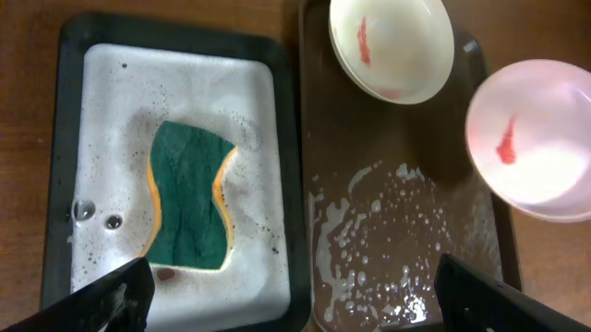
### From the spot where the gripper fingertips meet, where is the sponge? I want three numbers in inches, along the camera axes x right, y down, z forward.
(-3.4, -0.5, 5.8)

